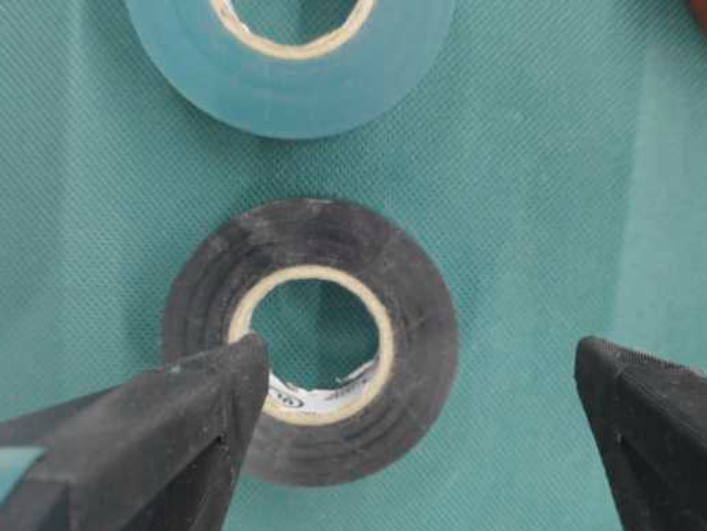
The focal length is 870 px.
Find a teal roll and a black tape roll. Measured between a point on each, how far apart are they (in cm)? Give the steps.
Teal roll: at (319, 88), depth ≈ 19.2 cm
Black tape roll: at (374, 419), depth ≈ 20.4 cm
Gap in the image plane ≈ 7.5 cm
Depth gap = 20.4 - 19.2 = 1.2 cm
Distance = √(gap in the image plane² + depth gap²) = √(7.5² + 1.2²) = 7.6 cm
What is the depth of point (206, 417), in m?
0.129
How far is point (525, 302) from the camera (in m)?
0.221
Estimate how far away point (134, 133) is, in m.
0.208
